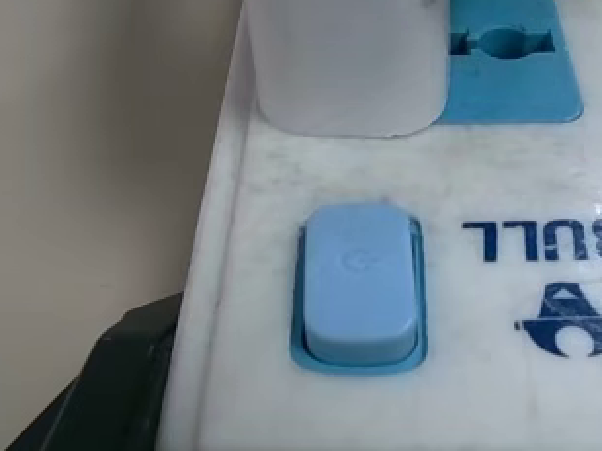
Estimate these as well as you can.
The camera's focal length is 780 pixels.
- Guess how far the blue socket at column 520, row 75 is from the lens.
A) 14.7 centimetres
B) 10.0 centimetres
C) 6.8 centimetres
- B
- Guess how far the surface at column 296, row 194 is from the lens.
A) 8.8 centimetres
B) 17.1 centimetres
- A
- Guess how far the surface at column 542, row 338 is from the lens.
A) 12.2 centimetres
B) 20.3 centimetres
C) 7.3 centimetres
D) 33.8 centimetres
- C
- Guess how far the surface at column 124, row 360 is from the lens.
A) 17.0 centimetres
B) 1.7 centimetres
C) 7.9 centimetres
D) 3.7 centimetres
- C
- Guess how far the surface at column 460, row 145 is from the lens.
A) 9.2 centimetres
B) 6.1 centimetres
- A
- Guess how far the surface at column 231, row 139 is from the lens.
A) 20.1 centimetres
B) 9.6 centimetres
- B
